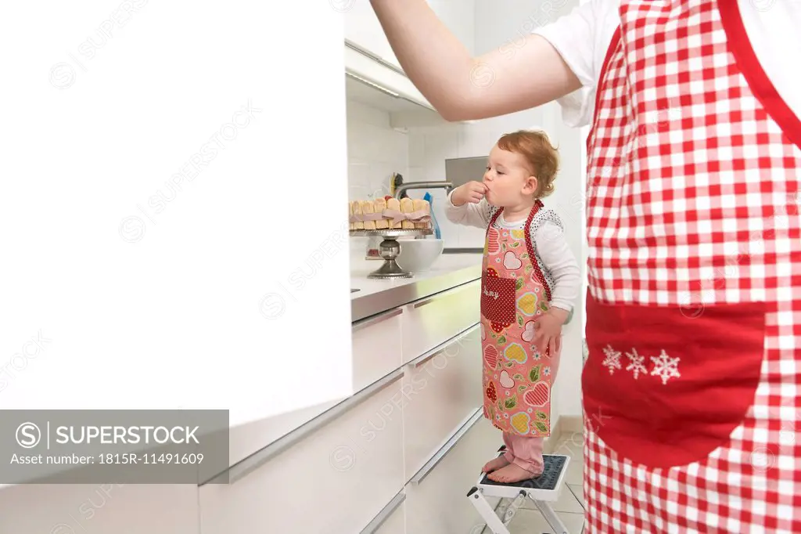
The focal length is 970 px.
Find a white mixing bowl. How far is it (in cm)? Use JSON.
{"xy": [419, 254], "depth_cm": 264.0}
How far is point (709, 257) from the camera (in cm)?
145.0
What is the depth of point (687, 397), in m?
1.463
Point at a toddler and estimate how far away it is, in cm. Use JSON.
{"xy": [520, 294], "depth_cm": 240.5}
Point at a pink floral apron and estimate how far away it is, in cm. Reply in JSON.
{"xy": [514, 333], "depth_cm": 240.7}
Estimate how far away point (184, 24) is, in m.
1.380
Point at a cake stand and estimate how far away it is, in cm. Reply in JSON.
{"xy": [391, 249], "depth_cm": 252.4}
